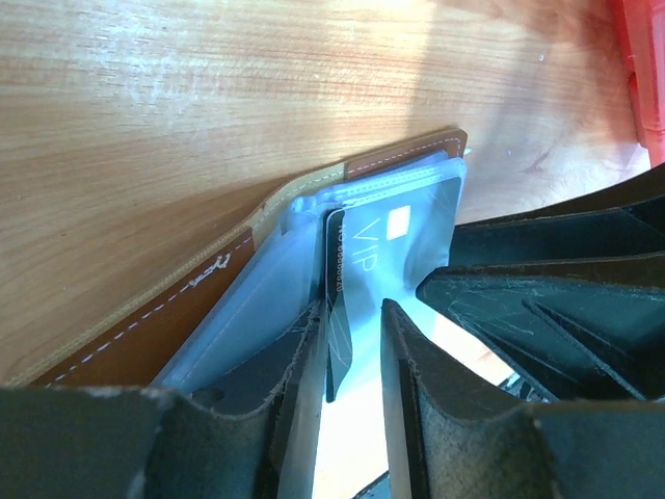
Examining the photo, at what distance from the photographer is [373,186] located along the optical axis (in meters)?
0.14

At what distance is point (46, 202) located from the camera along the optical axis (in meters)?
0.09

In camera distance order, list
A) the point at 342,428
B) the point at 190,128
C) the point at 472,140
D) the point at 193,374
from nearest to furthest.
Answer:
the point at 190,128
the point at 193,374
the point at 472,140
the point at 342,428

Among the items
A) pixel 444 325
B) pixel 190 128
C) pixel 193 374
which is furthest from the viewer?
pixel 444 325

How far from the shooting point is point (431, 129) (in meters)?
0.15

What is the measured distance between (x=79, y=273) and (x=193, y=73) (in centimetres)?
4.8

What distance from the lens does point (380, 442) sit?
25.6 centimetres

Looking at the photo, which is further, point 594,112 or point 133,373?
point 594,112

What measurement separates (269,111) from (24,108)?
0.162 feet

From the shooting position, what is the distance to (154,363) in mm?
121

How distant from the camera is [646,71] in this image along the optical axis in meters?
0.19

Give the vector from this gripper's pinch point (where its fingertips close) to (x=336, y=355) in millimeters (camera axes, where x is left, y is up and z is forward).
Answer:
(5, -17, 6)

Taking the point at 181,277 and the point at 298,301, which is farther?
the point at 298,301

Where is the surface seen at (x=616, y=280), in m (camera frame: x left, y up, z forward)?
(-0.084, -0.009, 0.127)

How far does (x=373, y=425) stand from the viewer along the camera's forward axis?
238 millimetres

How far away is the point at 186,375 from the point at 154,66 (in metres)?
0.08

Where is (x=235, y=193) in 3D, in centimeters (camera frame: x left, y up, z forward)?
(2.4, 1.4, 11.4)

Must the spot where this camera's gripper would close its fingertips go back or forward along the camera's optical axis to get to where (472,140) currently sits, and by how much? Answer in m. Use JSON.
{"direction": "forward", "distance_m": 0.026}

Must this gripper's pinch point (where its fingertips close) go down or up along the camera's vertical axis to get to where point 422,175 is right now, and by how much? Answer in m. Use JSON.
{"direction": "up", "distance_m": 0.043}

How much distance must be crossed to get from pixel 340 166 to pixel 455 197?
5.0 cm

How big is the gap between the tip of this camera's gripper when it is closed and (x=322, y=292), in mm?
13

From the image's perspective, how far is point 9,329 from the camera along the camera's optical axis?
9.3 centimetres

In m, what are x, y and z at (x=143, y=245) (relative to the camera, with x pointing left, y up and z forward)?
(0.043, 0.001, 0.104)

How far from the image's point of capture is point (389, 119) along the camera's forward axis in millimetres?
138

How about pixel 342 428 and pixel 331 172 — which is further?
pixel 342 428

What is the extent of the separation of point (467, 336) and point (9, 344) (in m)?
0.23
